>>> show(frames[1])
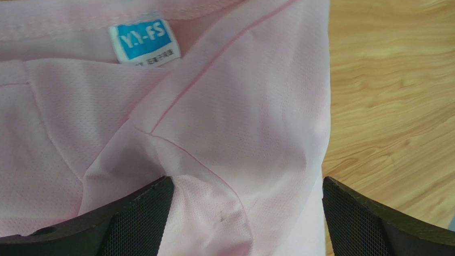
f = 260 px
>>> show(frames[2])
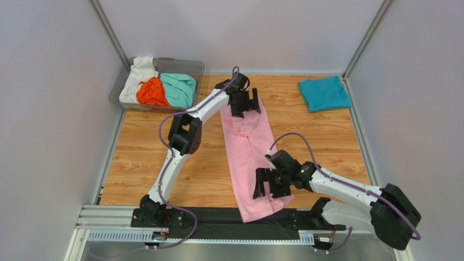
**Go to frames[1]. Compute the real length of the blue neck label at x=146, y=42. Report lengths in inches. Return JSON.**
{"answer_in": 1.1}

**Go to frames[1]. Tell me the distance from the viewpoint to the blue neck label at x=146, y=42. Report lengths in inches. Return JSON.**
{"answer_in": 4.5}

